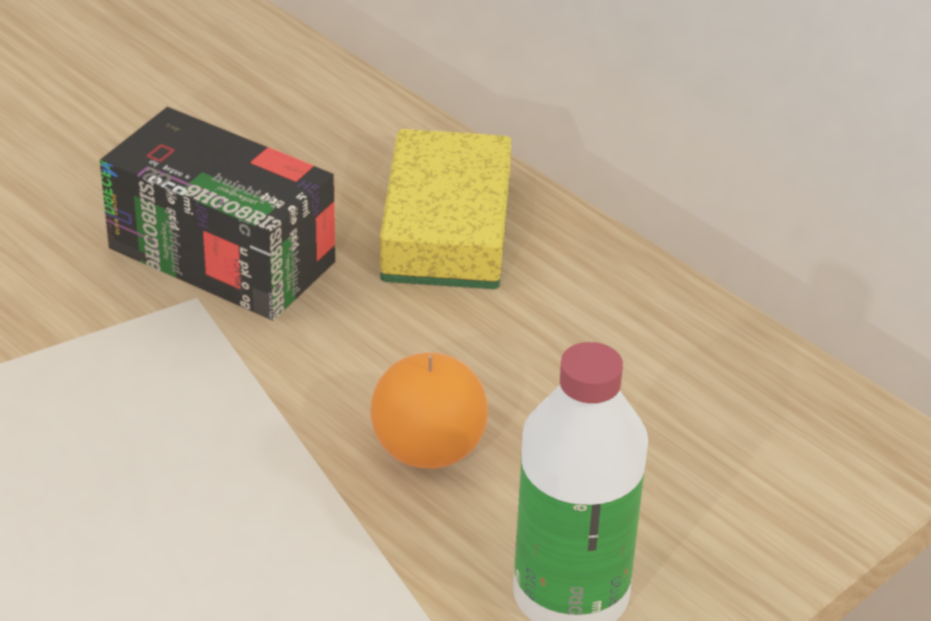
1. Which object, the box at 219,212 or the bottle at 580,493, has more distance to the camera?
box
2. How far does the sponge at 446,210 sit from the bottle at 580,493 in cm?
32.1
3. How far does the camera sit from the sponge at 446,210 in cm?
130.5
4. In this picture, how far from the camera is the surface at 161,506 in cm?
115.8
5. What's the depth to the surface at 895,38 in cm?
126.4
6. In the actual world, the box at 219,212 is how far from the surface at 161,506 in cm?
18.7
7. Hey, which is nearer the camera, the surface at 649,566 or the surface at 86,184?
surface at 649,566
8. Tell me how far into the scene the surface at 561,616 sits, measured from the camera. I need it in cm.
109.1
